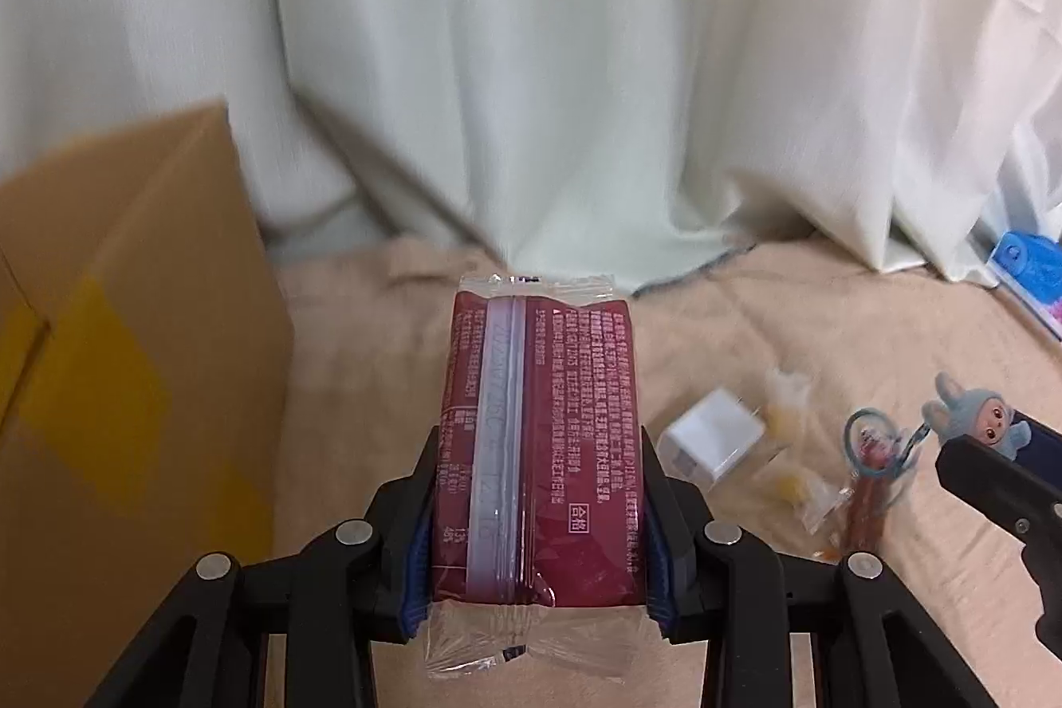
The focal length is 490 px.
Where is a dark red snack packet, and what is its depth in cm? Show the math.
Pixel: (540, 489)
Edges: (440, 445), (640, 454)
Size in the image = √((640 - 440)² + (454 - 445)²) = 200 px
Real size ≈ 3.9 cm
Distance = focal length · real size / size in the image = 490 · 3.9 / 200 = 9.6 cm
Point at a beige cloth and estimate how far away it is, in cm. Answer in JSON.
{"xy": [792, 304], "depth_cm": 33.4}
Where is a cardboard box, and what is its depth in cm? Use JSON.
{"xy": [141, 258], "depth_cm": 12.3}
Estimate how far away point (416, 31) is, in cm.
22.1
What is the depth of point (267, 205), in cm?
29.4
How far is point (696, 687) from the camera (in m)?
0.160
